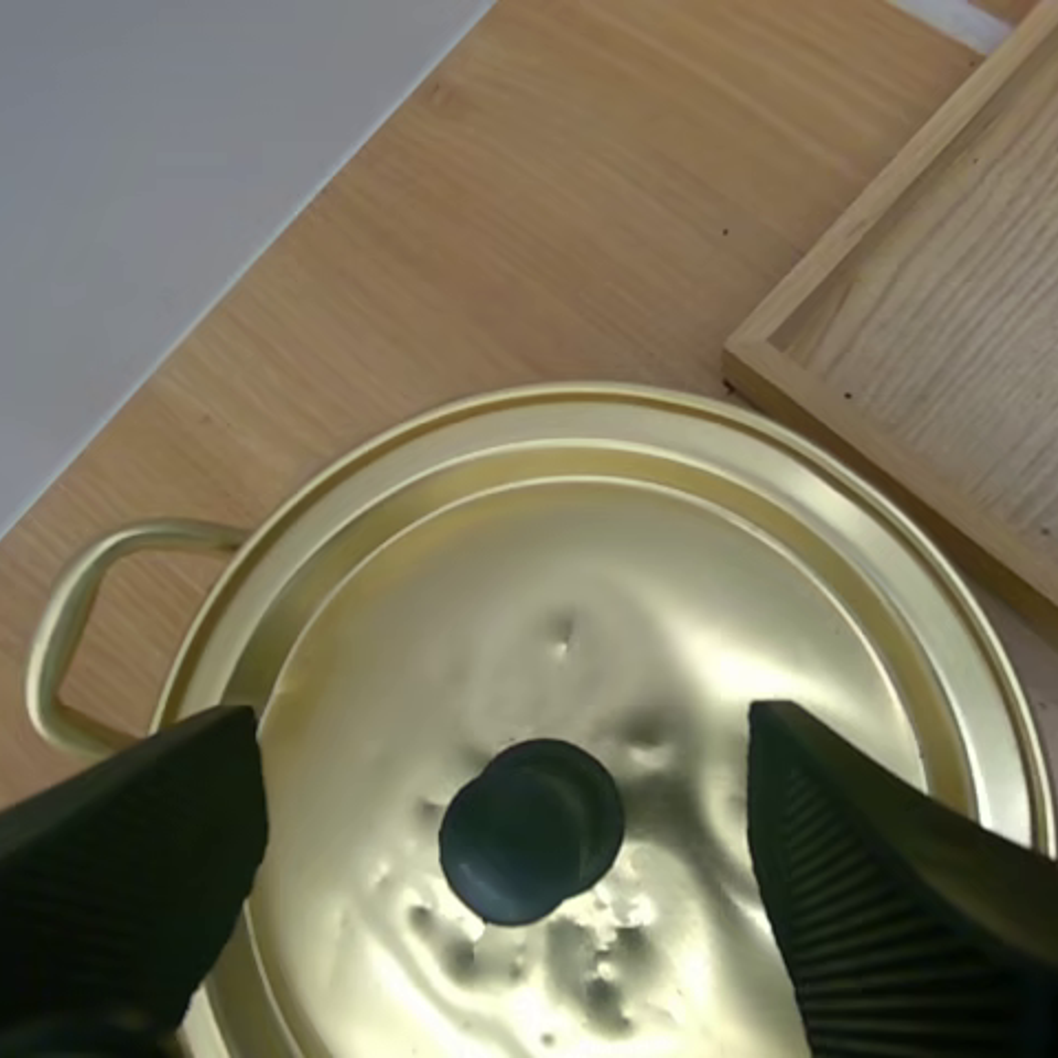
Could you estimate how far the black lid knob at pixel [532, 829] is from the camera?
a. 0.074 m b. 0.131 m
b
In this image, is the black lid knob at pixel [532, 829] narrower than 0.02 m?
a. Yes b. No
b
